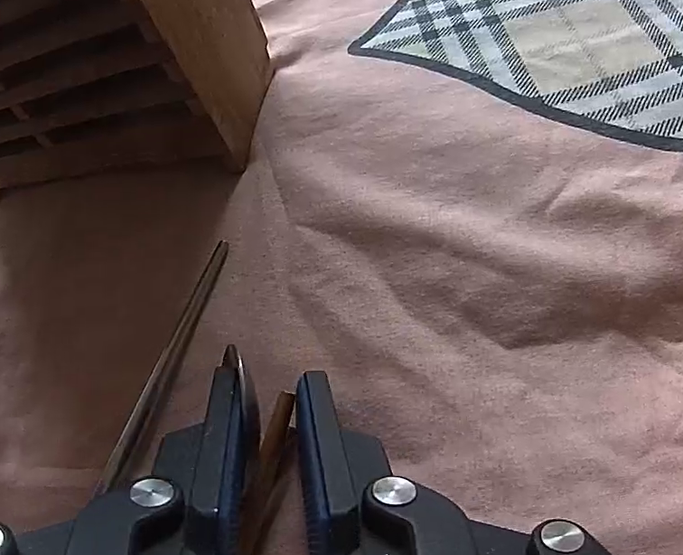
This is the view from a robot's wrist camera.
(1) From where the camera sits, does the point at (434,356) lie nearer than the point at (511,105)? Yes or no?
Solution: Yes
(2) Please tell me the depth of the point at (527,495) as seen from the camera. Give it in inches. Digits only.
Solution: 4.1
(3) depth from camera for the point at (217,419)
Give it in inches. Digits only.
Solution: 4.0
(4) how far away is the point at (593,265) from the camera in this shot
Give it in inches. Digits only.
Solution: 5.0
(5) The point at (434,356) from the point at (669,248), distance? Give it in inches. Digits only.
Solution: 2.6
